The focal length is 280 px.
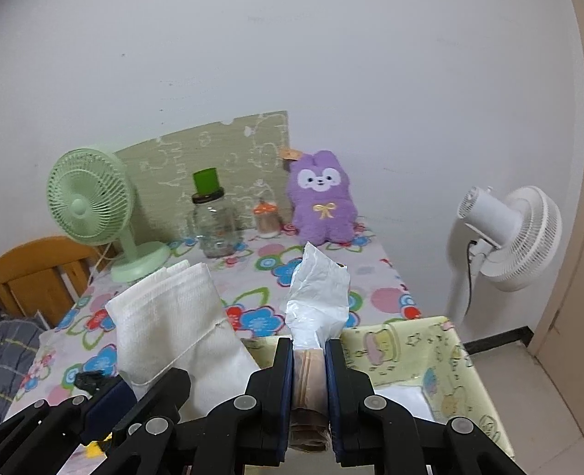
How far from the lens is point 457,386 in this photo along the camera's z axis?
0.174 m

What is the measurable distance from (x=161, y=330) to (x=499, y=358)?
1.409 metres

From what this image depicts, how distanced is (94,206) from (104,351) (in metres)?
0.271

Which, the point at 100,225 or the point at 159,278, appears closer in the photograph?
the point at 159,278

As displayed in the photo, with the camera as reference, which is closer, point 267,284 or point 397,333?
point 397,333

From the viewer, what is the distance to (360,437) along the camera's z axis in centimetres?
6.1

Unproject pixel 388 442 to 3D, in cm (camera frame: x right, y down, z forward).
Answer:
(2.3, 4.9, 5.3)

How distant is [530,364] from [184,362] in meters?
1.471

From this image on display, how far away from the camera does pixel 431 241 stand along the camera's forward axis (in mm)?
761

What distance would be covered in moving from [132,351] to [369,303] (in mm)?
355

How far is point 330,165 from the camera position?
61.7 cm

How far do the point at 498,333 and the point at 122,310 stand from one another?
138.4 centimetres

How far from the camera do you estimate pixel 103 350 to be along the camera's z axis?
0.371 m

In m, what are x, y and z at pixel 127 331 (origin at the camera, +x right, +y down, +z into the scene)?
(-0.074, 0.038, 0.105)

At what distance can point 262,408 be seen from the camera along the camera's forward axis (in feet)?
0.234

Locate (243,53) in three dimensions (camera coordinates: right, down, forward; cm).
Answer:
(-11.6, -43.2, 55.2)

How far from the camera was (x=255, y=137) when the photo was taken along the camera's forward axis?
0.641 m

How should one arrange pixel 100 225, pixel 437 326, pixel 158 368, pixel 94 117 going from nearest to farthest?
pixel 158 368
pixel 437 326
pixel 100 225
pixel 94 117

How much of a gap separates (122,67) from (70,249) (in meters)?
0.552

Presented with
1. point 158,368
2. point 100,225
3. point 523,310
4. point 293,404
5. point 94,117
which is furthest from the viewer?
point 523,310

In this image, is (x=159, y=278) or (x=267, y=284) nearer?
(x=159, y=278)

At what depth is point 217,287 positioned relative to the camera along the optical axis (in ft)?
1.624

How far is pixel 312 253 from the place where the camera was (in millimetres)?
136
